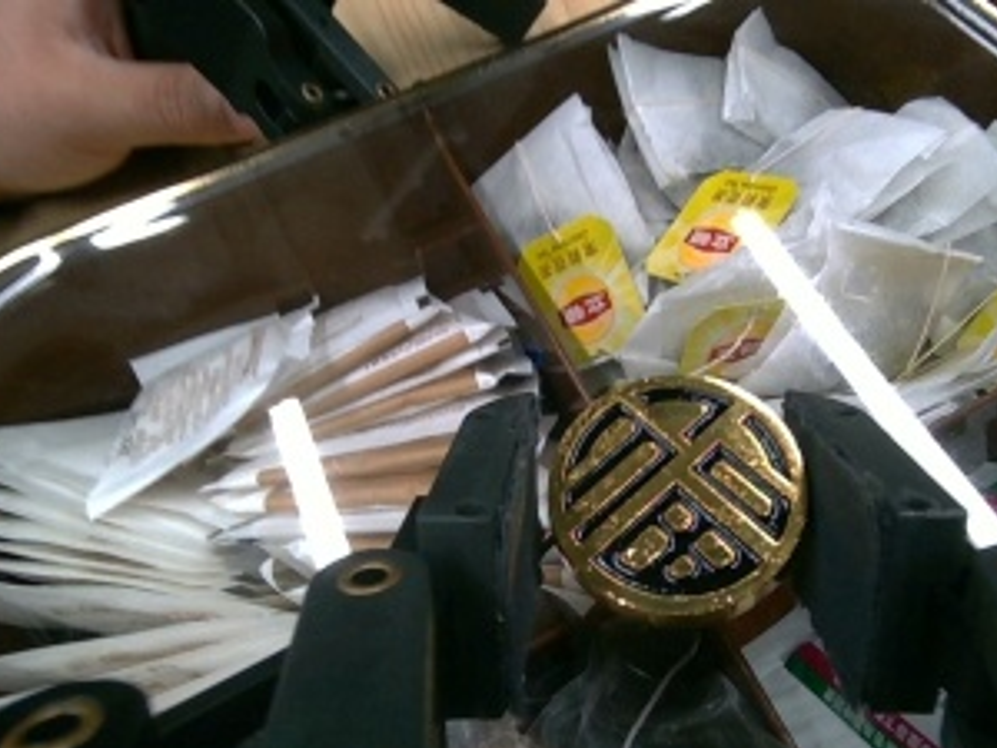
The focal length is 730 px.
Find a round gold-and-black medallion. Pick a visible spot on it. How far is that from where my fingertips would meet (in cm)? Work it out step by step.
Where the fingertips would meet: at (657, 440), depth ≈ 11.2 cm
Round gold-and-black medallion: at (679, 497), depth ≈ 8.9 cm
Forward = object depth - fingertip depth = 8.9 - 11.2 = -2.3 cm
Right of the fingertips ≈ 0.1 cm
Down from the fingertips ≈ 0.6 cm
Total distance = √(forward² + right² + down²) = √((-2.3)² + 0.1² + 0.6²) = 2.4 cm
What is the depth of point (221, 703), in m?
0.061
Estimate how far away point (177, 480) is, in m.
0.145
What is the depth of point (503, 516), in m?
0.074
